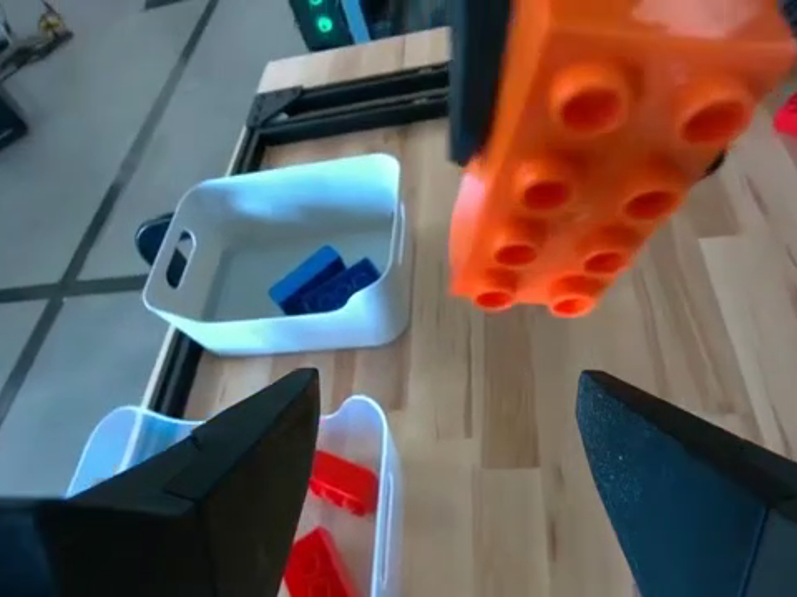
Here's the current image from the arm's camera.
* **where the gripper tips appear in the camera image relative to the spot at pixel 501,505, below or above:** above
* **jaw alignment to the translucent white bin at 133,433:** 18.8 cm to the left; 14.1 cm down
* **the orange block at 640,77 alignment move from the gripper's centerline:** 2.0 cm to the right; 5.9 cm up
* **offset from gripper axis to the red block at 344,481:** 5.0 cm to the left; 16.0 cm down
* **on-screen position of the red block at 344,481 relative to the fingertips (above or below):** below
